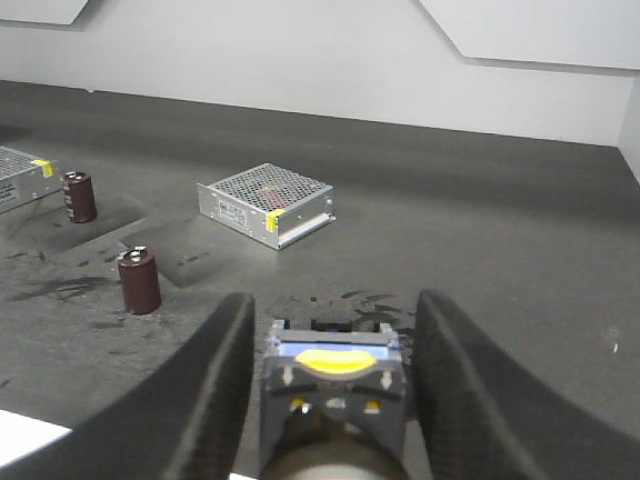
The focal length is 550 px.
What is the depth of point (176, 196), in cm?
68.6
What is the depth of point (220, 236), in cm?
59.9
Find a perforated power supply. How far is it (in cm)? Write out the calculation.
Pixel: (275, 205)
Edges: (212, 184), (323, 224)
Size in pixels = √((323 − 212)² + (224 − 184)²) = 118 px
Actual size ≈ 13.4 cm
Depth = focal length × actual size ÷ size in pixels = 550 × 13.4 ÷ 118 = 62.5 cm
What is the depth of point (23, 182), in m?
0.646
